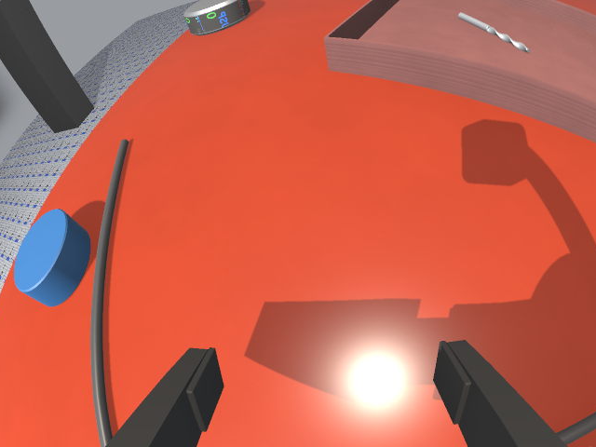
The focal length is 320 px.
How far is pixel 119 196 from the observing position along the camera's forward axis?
0.196 meters

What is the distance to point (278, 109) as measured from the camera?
0.206m

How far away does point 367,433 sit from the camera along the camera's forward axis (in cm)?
9.4

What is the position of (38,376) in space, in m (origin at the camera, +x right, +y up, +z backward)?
(-0.162, -0.092, -0.132)

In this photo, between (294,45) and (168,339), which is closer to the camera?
(168,339)

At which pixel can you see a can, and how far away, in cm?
(215, 15), 31.2 cm

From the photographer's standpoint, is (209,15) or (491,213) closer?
(491,213)

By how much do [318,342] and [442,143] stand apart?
0.124 m

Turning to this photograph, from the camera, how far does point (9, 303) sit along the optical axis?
6.69 inches

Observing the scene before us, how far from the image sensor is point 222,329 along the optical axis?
0.129 metres

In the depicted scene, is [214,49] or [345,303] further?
[214,49]

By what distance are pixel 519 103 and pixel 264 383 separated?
0.699ft

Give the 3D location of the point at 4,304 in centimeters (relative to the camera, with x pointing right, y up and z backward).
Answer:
(-23.9, -6.4, -17.1)

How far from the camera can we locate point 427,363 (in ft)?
0.339

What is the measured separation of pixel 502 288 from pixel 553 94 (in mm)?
130

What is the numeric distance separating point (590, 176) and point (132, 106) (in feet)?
1.230

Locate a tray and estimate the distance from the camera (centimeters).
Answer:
(552, 57), 18.9 centimeters

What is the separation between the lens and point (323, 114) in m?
0.193

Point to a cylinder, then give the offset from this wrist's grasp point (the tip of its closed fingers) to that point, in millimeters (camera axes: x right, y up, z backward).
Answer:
(52, 258), offset (-153, 28, -49)

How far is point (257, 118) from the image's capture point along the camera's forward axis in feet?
0.672
